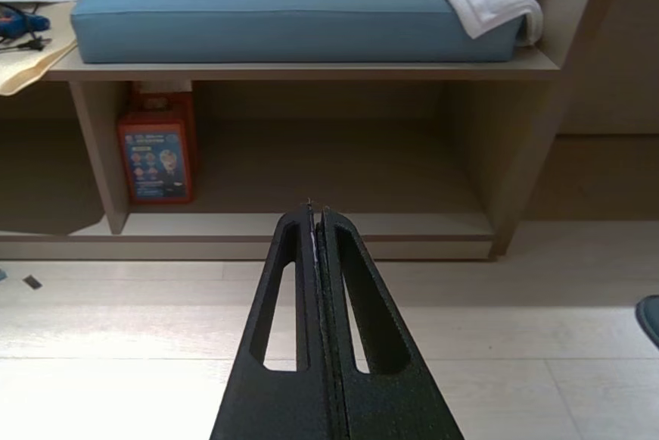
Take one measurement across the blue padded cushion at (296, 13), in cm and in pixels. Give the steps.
True size ≈ 59.5 cm
Edge pixels: (72, 15), (455, 13)
Size in pixels = √((455 − 72)² + (15 − 13)²) = 383 px
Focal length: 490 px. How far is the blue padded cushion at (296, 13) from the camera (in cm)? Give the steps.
Depth = focal length × true size ÷ size in pixels = 490 × 59.5 ÷ 383 = 76.1 cm
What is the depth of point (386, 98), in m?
1.34
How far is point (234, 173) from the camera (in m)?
1.18
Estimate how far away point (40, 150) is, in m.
1.25
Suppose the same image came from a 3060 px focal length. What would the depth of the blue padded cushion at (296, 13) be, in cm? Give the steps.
Depth = focal length × true size ÷ size in pixels = 3060 × 59.5 ÷ 383 = 475.4 cm
